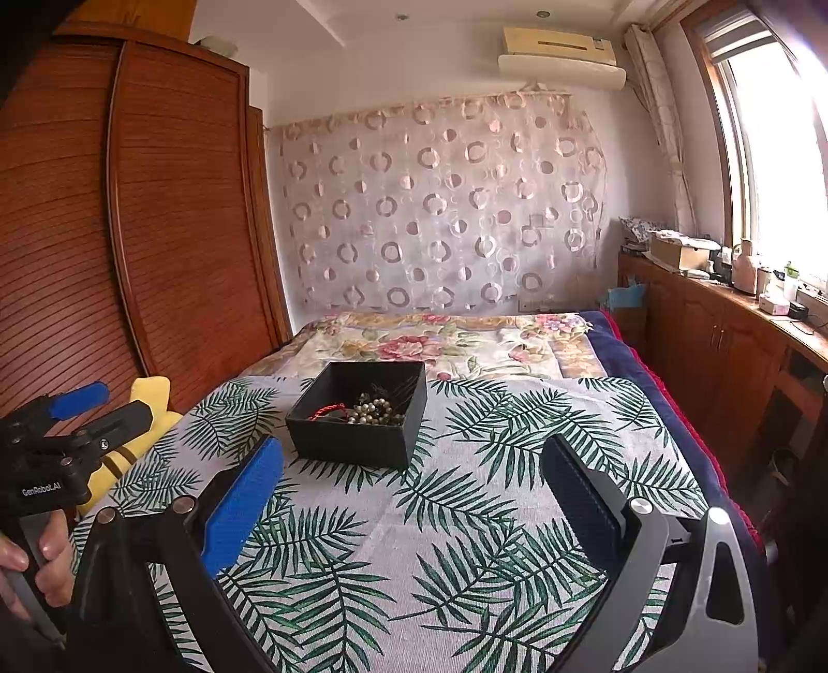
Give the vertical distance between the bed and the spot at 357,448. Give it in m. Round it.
Measured up from the bed, the spot at 357,448 is at 0.03 meters.
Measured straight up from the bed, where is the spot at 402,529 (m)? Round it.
Measured up from the bed, the spot at 402,529 is at 0.00 meters.
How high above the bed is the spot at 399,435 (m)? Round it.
Relative to the bed, the height of the spot at 399,435 is 0.05 meters.
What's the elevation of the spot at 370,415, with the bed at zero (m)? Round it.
Measured up from the bed, the spot at 370,415 is at 0.03 meters.
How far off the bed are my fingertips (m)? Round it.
To bring its tips level with the bed, the hand must descend 0.15 meters.
